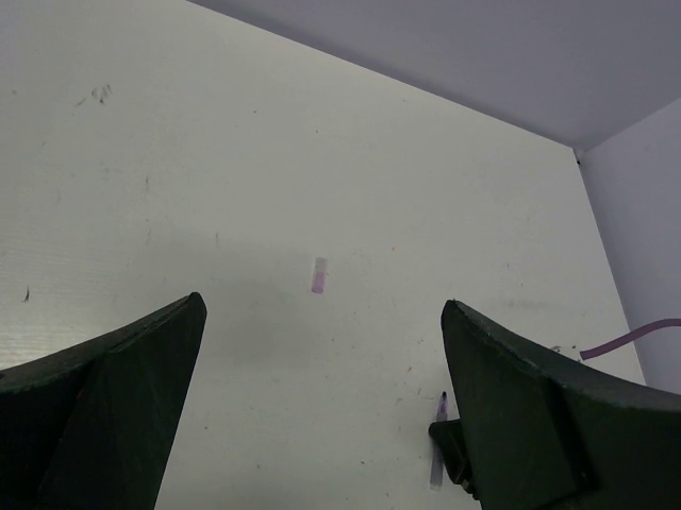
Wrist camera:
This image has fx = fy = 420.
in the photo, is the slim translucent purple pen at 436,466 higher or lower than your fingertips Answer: lower
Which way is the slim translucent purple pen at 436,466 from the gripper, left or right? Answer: right
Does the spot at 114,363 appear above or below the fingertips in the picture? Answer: below
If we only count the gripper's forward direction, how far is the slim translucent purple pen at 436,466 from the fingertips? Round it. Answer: 3 cm
